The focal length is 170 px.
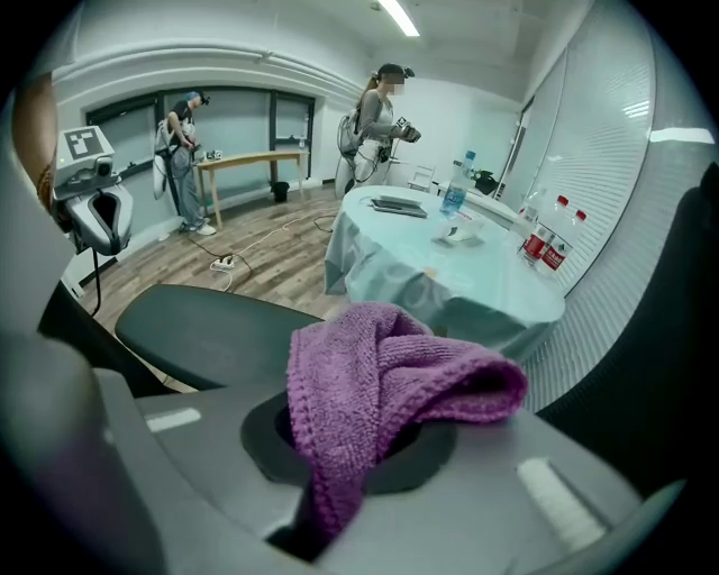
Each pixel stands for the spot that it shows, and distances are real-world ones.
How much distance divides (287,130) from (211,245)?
286.9cm

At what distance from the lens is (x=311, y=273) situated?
4.517 ft

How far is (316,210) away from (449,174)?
270.1 cm

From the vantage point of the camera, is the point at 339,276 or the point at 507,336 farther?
the point at 339,276

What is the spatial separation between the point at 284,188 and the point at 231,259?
6.085 ft

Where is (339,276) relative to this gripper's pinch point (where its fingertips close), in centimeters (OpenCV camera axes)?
(-4.8, -7.0, 46.4)

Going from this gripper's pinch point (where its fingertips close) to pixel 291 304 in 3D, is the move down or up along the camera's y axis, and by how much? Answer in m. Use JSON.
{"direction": "down", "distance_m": 0.104}

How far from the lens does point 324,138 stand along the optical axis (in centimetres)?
302.5

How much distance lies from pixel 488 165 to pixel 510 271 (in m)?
3.491

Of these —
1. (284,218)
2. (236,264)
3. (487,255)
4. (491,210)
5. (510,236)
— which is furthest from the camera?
(284,218)

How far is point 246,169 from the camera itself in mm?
2360

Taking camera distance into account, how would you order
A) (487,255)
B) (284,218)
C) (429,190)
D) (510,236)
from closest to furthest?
(487,255)
(510,236)
(284,218)
(429,190)

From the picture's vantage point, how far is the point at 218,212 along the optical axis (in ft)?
5.480

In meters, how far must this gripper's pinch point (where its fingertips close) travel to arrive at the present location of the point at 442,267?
0.246

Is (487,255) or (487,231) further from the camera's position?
(487,231)

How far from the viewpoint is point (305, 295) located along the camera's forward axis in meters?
1.192

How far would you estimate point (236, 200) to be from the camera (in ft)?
7.703

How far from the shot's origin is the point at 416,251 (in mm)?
307

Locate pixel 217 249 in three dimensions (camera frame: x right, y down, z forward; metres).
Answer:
(-1.393, -0.322, 1.415)

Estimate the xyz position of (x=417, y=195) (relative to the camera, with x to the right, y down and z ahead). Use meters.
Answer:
(0.274, -0.386, 0.692)

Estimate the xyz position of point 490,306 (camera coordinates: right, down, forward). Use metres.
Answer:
(0.213, 0.038, 0.227)

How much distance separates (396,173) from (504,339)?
4130 mm

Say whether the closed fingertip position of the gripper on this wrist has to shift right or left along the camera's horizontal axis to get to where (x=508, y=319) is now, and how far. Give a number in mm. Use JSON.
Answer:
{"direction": "right", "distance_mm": 259}

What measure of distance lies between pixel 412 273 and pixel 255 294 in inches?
46.44

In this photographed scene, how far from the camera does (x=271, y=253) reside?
1495 mm

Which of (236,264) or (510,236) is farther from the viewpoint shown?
(236,264)

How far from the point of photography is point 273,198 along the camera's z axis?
105.06 inches
